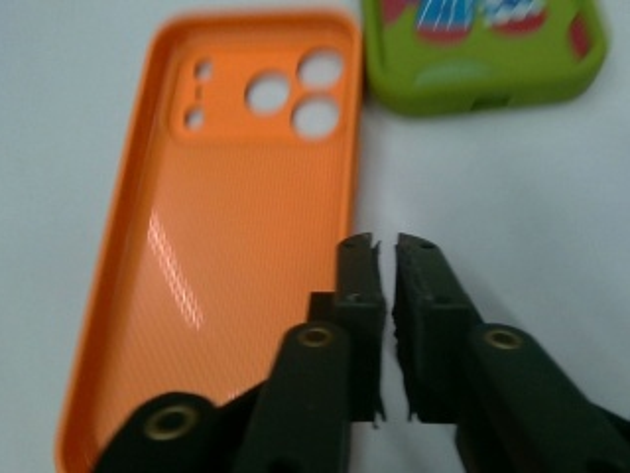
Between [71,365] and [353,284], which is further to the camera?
[71,365]

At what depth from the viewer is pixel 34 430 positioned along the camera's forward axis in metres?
0.134

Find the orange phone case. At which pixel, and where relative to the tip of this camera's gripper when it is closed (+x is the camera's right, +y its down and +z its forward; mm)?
(221, 227), offset (-46, -11, 29)

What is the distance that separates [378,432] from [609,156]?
10.6 centimetres

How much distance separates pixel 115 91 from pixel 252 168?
70 mm

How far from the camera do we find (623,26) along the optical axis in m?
0.136

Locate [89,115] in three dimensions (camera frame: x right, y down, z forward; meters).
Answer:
(-0.085, -0.046, 0.168)

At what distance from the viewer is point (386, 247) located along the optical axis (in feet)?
0.419

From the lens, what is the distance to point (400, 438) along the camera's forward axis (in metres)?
0.113

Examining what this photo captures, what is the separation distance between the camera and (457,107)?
13.4 centimetres

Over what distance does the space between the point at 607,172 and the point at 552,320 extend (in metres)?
0.049

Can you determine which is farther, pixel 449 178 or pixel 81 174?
pixel 81 174

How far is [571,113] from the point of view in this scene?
0.131 m

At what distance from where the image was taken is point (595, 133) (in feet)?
0.417

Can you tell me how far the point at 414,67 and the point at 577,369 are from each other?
3.96 inches

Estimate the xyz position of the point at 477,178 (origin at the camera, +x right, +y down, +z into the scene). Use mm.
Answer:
(51, -18, 130)

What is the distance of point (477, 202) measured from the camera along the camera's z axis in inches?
5.03
